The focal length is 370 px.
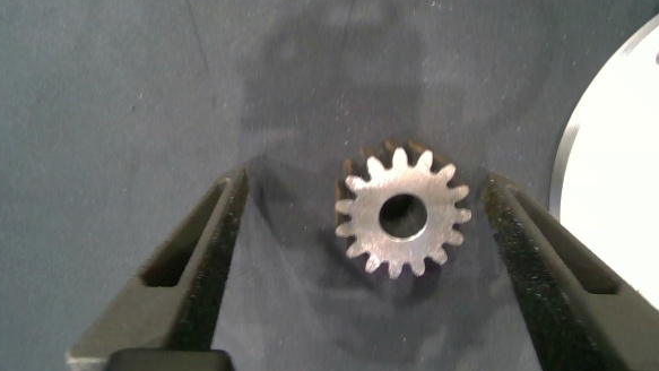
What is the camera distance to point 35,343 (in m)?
0.154

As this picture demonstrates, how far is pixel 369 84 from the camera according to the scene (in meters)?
0.128

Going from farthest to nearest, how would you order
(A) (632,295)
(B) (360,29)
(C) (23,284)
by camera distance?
1. (C) (23,284)
2. (B) (360,29)
3. (A) (632,295)

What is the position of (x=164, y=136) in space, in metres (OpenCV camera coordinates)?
(-0.059, -0.018, 0.132)

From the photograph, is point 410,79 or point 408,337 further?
point 408,337

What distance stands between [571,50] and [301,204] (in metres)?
0.110

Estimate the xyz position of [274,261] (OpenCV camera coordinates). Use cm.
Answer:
(-2.2, 3.0, 14.6)

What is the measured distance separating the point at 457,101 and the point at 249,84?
7.3 cm

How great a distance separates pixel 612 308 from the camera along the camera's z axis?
0.071 meters

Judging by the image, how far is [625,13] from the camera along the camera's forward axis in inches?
4.82

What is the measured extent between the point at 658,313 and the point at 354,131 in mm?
94

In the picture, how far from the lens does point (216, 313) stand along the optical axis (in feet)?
0.292

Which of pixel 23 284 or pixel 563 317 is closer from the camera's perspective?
pixel 563 317

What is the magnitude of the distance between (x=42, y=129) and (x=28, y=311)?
7.8 cm

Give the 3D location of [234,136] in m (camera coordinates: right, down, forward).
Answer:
(-0.034, -0.018, 0.133)

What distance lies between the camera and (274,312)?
6.00 inches

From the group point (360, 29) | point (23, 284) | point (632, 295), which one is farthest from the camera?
point (23, 284)

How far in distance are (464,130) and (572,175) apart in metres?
0.042

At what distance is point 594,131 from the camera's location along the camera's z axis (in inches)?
4.97

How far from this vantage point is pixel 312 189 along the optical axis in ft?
0.453

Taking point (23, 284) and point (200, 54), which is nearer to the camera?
point (200, 54)

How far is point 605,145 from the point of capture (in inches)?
5.01
